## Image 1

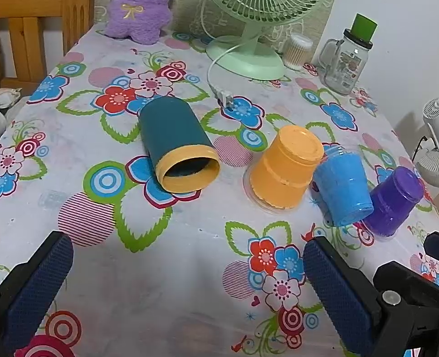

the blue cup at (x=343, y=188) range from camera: 29.6 centimetres
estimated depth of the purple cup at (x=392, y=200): 29.6 centimetres
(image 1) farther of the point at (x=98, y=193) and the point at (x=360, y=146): the point at (x=360, y=146)
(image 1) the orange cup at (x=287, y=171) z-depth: 27.8 centimetres
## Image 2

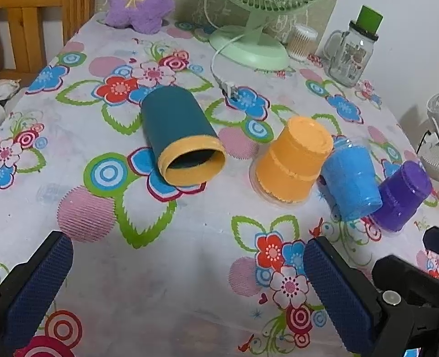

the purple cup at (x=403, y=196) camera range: 28.2 centimetres
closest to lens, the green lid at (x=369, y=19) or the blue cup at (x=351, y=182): the blue cup
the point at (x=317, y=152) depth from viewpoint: 25.4 centimetres
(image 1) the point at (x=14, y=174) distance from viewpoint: 24.8 centimetres
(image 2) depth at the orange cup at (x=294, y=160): 26.5 centimetres
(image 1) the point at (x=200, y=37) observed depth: 60.0 centimetres
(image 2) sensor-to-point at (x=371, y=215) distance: 32.4 centimetres
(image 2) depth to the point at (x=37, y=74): 59.1 centimetres
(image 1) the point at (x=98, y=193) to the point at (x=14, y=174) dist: 10.4 centimetres
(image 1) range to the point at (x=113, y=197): 27.2 centimetres
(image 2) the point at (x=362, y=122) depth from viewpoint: 48.6 centimetres
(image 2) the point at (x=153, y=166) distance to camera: 29.2 centimetres
